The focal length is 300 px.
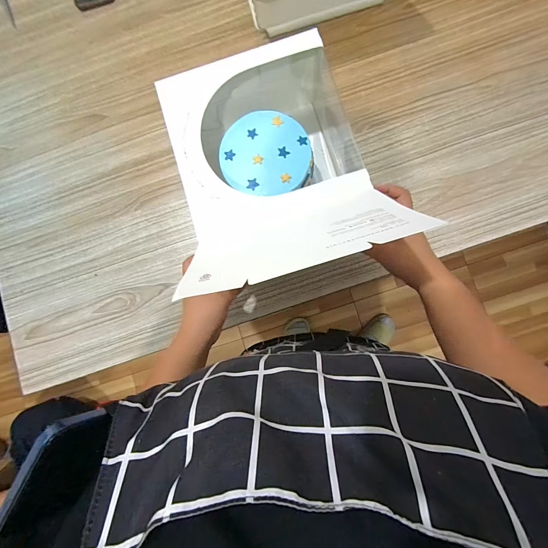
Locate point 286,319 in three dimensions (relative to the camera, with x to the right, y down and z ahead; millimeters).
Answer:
(57, 194, 1282)

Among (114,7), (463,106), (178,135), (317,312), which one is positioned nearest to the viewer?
(178,135)

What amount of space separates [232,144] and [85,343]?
421 mm

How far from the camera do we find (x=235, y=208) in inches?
14.44

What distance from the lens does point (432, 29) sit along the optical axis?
0.53 m

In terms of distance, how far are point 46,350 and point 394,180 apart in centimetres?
67.8

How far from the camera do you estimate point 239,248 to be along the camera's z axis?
0.31 m

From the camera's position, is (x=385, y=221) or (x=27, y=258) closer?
(x=385, y=221)

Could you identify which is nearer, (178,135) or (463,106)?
(178,135)

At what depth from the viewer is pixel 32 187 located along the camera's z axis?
566mm

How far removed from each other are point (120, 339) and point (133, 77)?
49.0cm

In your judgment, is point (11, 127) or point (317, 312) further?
point (317, 312)

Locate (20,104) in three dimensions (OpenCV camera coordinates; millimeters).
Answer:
(-492, -329, 588)

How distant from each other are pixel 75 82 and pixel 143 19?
0.585 feet

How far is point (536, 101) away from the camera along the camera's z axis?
495 millimetres

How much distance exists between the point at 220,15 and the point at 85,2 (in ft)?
0.87

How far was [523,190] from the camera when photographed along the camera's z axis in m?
0.49

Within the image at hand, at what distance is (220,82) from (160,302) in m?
0.35

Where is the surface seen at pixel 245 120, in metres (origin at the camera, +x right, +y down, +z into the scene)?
(-0.040, -0.219, 0.424)

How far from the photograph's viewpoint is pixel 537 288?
3.897 feet

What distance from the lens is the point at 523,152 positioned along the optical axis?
48.9cm

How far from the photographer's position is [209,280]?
252 mm

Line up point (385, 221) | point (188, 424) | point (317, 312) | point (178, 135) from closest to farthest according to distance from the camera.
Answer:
point (188, 424)
point (385, 221)
point (178, 135)
point (317, 312)
